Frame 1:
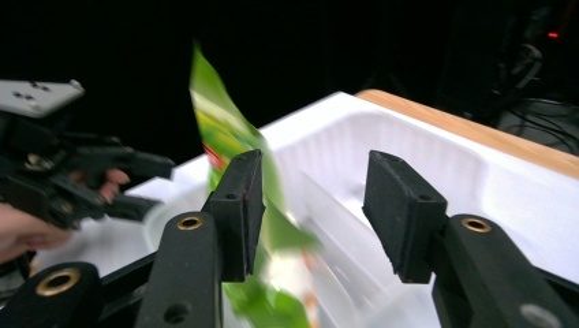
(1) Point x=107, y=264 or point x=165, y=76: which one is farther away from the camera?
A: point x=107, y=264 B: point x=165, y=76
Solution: B
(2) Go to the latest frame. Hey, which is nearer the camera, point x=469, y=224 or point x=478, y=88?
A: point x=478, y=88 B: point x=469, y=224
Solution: B
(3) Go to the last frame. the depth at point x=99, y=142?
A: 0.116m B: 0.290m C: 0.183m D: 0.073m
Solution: B
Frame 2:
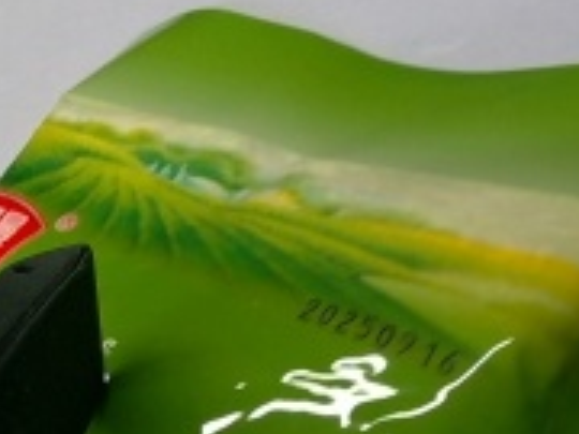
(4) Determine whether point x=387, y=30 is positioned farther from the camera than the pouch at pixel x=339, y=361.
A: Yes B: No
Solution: A
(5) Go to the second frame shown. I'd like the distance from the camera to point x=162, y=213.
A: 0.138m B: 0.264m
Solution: A
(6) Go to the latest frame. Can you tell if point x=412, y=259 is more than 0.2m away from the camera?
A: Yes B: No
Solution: B
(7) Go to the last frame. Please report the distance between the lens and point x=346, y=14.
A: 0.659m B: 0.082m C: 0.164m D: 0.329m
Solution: C
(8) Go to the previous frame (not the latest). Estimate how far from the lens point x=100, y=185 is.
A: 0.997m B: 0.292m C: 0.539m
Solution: B
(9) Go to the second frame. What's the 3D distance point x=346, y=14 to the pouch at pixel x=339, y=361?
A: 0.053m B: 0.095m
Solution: B
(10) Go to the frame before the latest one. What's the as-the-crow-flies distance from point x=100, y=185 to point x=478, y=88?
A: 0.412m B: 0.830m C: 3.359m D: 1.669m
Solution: D
